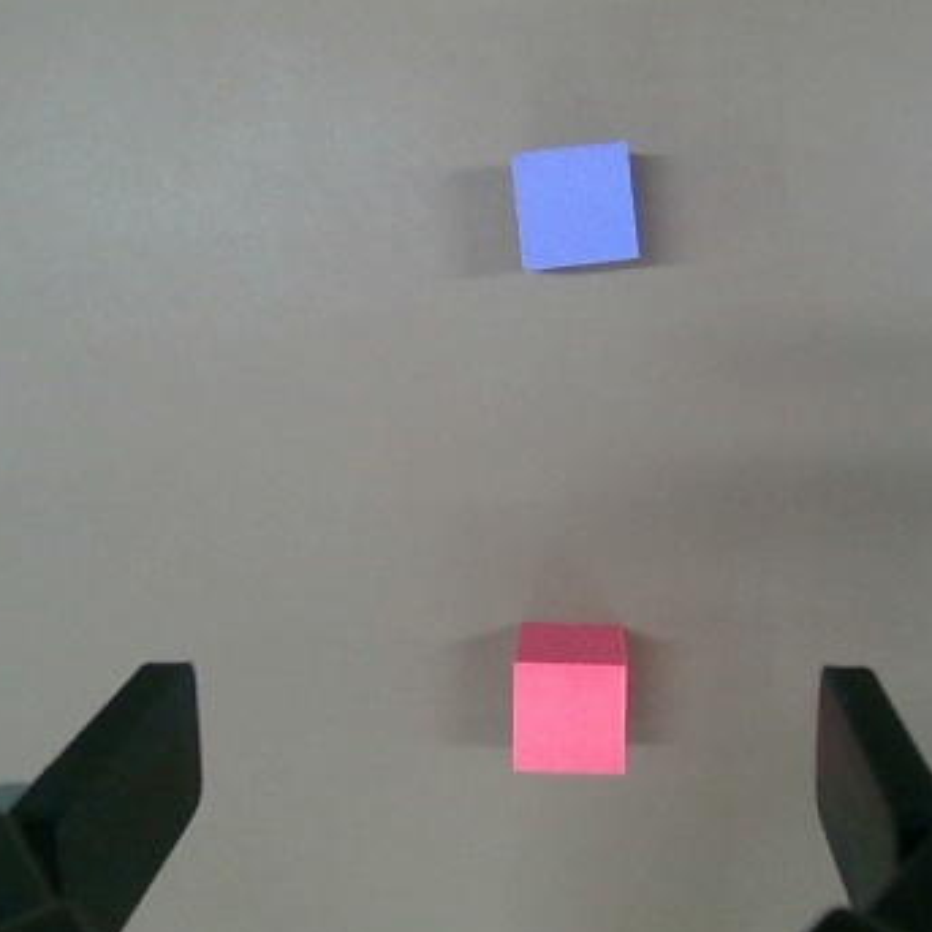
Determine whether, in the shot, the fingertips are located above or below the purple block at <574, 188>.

below

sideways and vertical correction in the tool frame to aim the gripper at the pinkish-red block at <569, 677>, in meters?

0.007m right; 0.160m down

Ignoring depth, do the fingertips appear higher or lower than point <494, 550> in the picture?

lower

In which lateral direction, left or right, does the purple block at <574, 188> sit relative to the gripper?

right

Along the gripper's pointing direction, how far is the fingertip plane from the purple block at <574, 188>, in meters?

0.384m

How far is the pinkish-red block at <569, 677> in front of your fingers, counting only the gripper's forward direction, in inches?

15.3in

